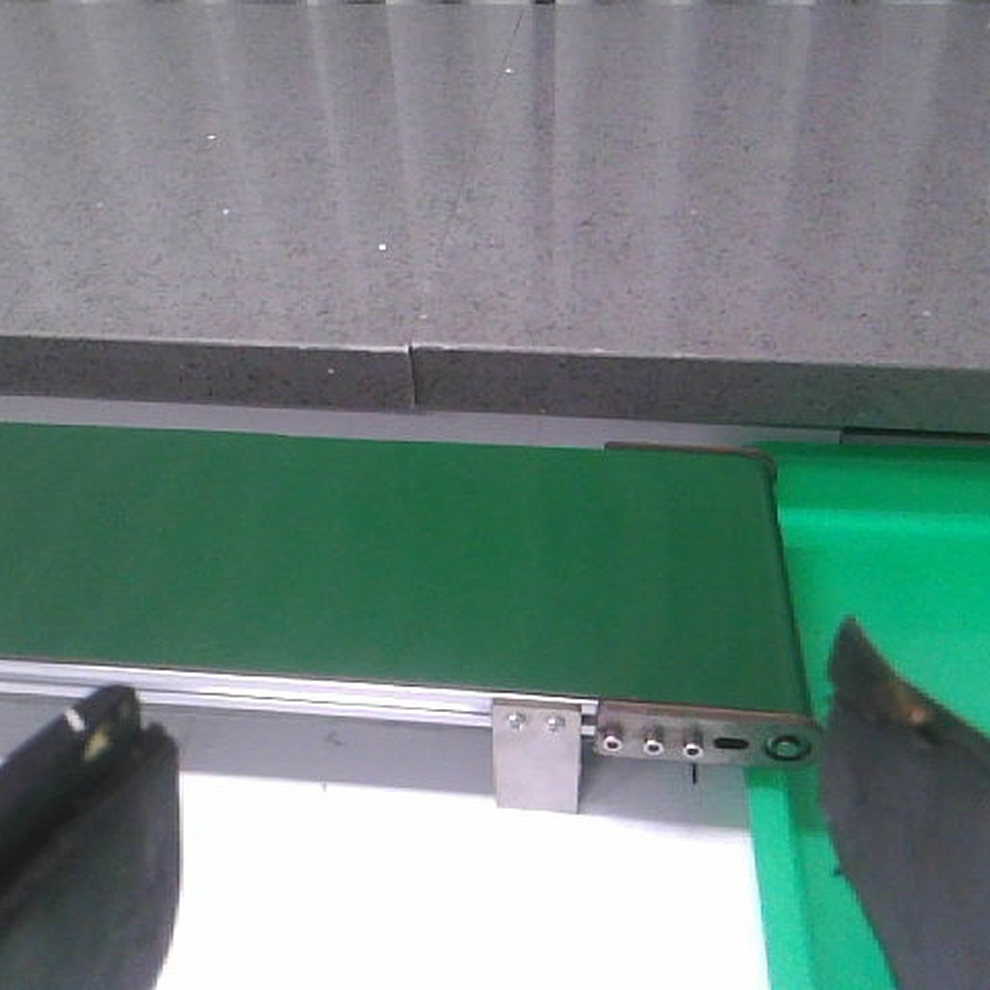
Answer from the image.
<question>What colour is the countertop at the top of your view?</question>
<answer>The countertop is grey with small specks.</answer>
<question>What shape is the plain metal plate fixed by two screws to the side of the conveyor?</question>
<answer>Roughly rectangular.</answer>
<question>In the wrist camera image, what side-to-side and up-down translation aligns the tool tip with the small bracket @ x=537, y=755? Round it.</question>
<answer>2 centimeters right and 17 centimeters down.</answer>
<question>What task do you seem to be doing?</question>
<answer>Unclear; perhaps waiting over an empty conveyor belt.</answer>
